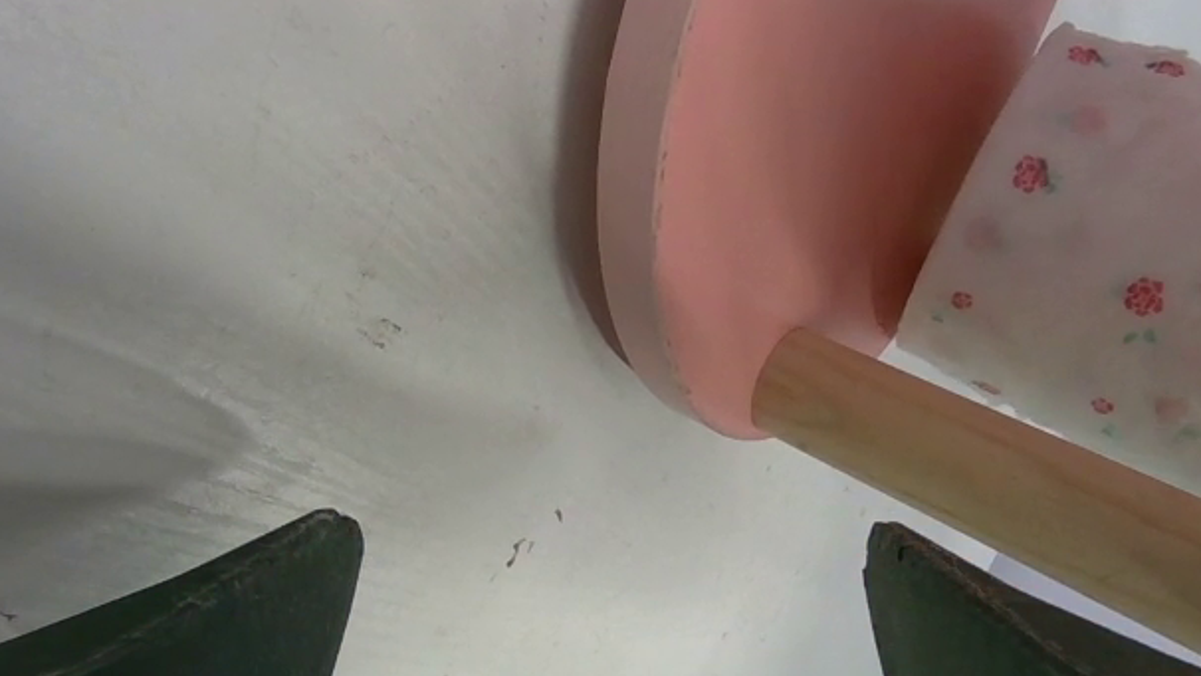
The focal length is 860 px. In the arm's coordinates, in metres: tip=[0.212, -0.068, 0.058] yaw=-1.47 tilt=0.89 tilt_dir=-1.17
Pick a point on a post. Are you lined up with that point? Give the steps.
Post: pixel (1089, 526)
Going straight down, the gripper lands at: (420, 417)
Gap right in the picture ≈ 0.079 m
Gap up in the picture ≈ -0.016 m
Picture right, in the arm's axes = (cos(yaw), sin(yaw)) = (cos(-1.47), sin(-1.47)) = (0.101, -0.995)
Picture up, in the arm's axes = (-sin(yaw), cos(yaw)) = (0.995, 0.101)
Move = gap right × picture right + gap up × picture up = 0.079 × (0.101, -0.995) + (-0.016) × (0.995, 0.101) = (-0.008, -0.080) m
Goal = tip + move = (0.212, -0.068) + (-0.008, -0.080) = (0.204, -0.148) m
Distance to move = √((-0.008)² + (-0.080)²) = 0.080 m
Lined up (within 0.02 m)? 0.080 ≥ 0.02, so no
